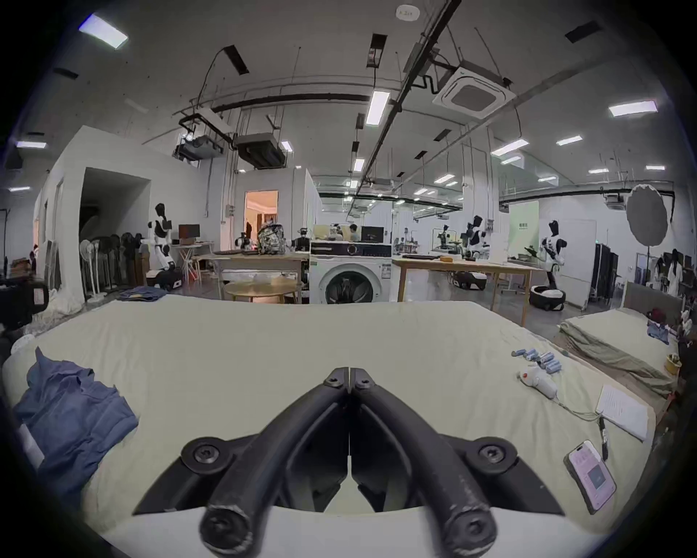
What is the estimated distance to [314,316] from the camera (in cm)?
81.3

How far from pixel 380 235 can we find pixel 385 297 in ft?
22.23

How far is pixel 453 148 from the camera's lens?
6080mm

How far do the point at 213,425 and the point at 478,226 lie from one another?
4.77m

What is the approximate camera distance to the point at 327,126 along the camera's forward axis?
249.24 inches

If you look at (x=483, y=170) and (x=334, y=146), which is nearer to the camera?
(x=483, y=170)

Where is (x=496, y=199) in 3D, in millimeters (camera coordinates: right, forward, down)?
(4878, 5372, -2613)

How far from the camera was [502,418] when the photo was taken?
0.878 ft

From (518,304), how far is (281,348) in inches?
157.50

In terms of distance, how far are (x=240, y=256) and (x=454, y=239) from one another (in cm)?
676.9

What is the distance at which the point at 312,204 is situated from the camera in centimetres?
735.2

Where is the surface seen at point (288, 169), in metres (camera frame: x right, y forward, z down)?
(-1.902, 5.788, -3.472)

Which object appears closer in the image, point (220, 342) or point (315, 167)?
point (220, 342)

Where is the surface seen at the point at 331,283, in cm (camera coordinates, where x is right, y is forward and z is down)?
(-12.0, 149.9, 3.5)

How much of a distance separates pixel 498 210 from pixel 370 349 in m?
7.33

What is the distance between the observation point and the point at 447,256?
1.61 meters

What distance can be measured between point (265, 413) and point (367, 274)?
122.5 centimetres

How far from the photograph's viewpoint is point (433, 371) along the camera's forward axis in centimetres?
45.7

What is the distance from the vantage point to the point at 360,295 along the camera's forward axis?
1542 mm

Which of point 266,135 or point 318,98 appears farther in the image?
point 266,135

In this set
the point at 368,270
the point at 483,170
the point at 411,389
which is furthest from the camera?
the point at 483,170

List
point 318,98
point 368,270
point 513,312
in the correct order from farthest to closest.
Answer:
point 318,98 → point 513,312 → point 368,270

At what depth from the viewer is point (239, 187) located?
5.70 metres
